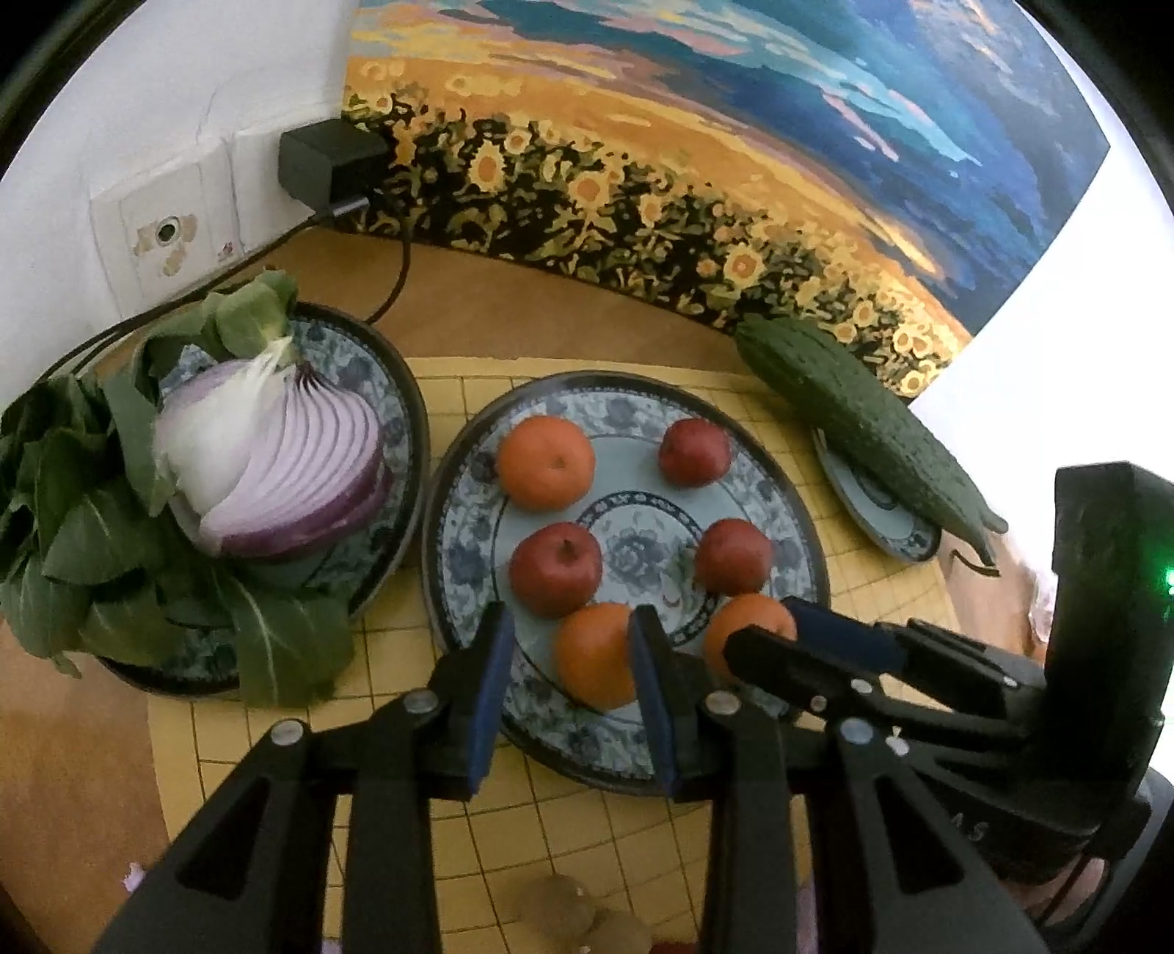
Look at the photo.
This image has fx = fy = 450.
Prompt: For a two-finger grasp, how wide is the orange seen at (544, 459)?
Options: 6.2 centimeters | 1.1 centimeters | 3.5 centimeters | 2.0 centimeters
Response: 3.5 centimeters

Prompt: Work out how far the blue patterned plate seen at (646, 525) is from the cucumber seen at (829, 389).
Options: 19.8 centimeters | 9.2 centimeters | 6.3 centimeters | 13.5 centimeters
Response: 13.5 centimeters

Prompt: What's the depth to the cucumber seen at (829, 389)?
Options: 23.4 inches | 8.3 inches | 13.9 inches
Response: 8.3 inches

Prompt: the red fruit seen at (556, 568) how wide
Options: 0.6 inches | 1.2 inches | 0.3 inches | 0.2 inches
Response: 1.2 inches

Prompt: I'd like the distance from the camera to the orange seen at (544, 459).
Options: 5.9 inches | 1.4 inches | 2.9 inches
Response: 5.9 inches

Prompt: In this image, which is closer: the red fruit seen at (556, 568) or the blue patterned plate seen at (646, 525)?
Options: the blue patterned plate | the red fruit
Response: the red fruit

